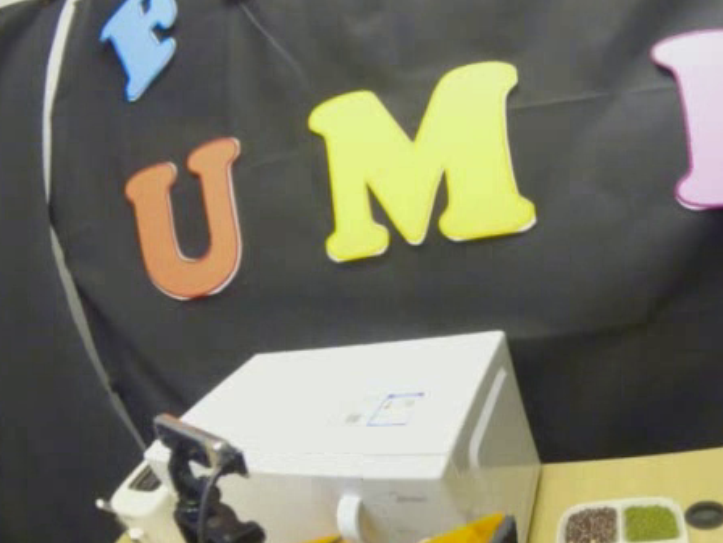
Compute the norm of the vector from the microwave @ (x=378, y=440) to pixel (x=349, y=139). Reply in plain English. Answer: ~0.538m
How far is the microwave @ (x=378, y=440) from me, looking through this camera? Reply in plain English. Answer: Around 0.444m.
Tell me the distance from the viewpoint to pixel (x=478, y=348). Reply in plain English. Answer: Around 0.591m.
